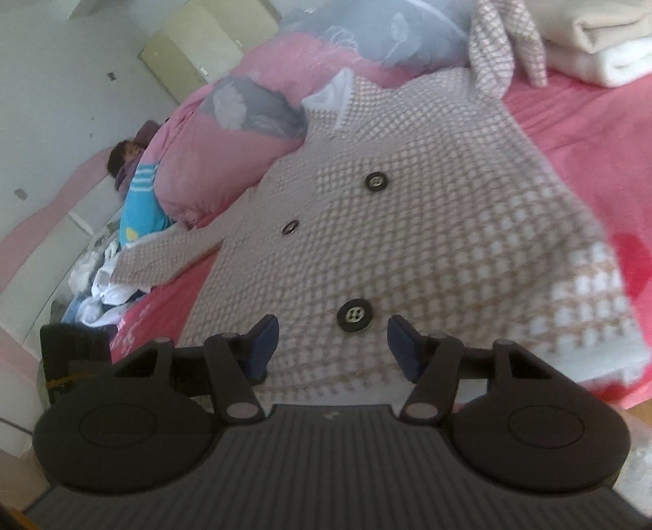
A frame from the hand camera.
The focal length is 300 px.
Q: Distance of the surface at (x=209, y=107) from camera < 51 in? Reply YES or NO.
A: YES
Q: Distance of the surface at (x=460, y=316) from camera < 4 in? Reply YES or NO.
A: NO
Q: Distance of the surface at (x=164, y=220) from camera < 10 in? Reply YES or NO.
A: NO
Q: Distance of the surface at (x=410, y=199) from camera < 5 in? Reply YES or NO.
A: NO
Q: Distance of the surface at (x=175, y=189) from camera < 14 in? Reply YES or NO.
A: NO
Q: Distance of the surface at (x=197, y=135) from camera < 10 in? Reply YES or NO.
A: NO
